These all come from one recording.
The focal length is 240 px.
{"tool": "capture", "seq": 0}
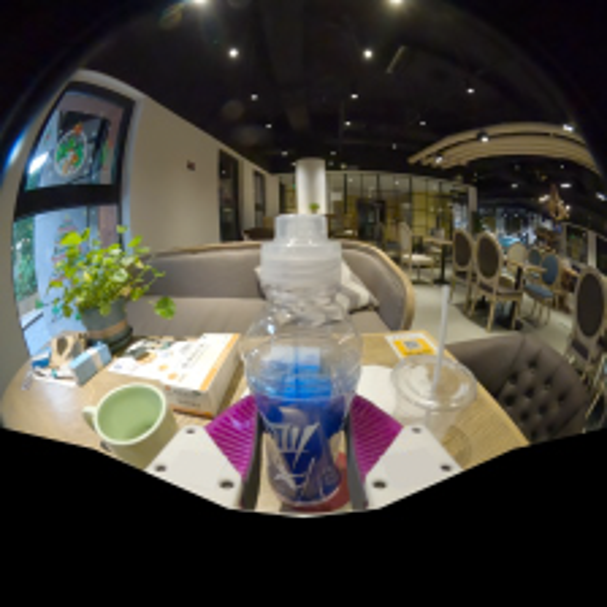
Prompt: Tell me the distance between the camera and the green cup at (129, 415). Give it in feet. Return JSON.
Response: {"value_ft": 0.7}

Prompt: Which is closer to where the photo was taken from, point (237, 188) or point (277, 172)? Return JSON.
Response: {"value": "point (237, 188)"}

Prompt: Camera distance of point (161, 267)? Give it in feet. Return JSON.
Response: {"value_ft": 4.5}

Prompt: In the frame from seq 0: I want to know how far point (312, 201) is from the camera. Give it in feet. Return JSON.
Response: {"value_ft": 16.1}

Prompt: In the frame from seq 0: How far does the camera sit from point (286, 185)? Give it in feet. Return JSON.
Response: {"value_ft": 19.7}

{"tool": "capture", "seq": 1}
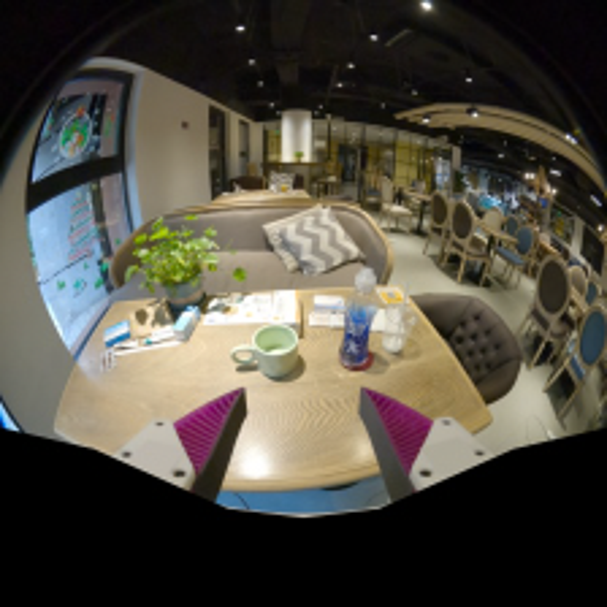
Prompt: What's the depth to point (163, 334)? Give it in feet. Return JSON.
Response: {"value_ft": 2.0}

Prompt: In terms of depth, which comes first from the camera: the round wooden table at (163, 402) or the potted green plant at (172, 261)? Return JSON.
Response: {"value": "round wooden table"}

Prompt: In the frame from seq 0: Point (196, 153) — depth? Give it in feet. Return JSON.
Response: {"value_ft": 7.8}

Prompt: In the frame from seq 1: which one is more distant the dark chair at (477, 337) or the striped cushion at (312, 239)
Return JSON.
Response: {"value": "striped cushion"}

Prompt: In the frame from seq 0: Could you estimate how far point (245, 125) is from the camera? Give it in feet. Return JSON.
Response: {"value_ft": 10.3}

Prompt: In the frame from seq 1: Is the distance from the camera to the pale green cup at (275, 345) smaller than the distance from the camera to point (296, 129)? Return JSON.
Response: {"value": true}

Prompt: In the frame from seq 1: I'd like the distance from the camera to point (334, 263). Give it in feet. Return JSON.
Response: {"value_ft": 4.7}

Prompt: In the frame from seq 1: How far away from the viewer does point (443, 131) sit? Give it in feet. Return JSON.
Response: {"value_ft": 13.9}

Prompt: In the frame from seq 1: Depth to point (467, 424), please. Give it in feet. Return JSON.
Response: {"value_ft": 1.3}

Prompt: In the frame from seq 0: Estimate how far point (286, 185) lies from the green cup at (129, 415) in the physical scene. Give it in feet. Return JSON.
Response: {"value_ft": 22.1}

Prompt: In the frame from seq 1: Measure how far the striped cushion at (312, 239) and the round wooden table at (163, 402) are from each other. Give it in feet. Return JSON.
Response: {"value_ft": 4.0}

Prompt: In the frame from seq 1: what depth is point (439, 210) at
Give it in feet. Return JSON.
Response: {"value_ft": 8.5}

